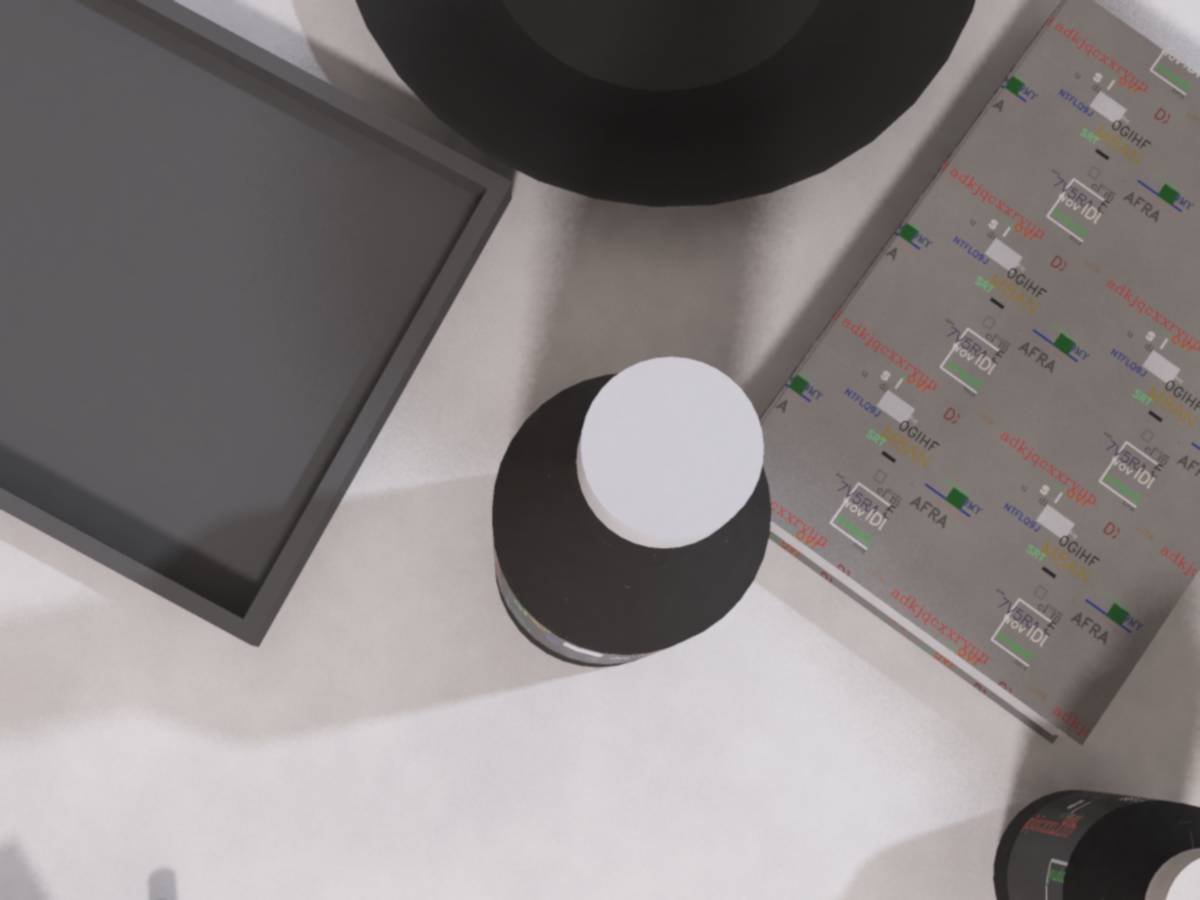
Q1. How much distance separates the camera from the point at x=15, y=596?
A1. ~51.5cm

Q2. Is the bottle at pixel x=631, y=512 at less than 12cm from the camera? Answer yes or no.
A2. no

Q3. what depth is the point at x=461, y=230 at
A3. ~53.4cm

